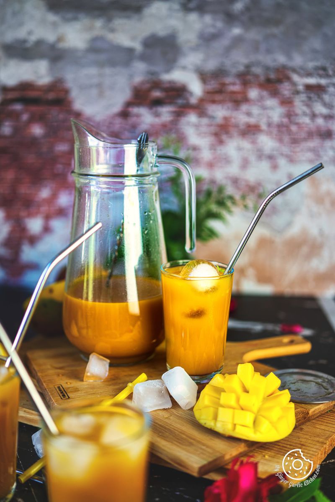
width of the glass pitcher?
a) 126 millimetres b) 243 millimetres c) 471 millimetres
a)
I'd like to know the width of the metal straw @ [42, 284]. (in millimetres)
6 millimetres
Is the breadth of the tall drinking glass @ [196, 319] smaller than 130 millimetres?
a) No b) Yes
b)
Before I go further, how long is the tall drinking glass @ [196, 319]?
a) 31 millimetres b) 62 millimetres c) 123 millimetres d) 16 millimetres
c)
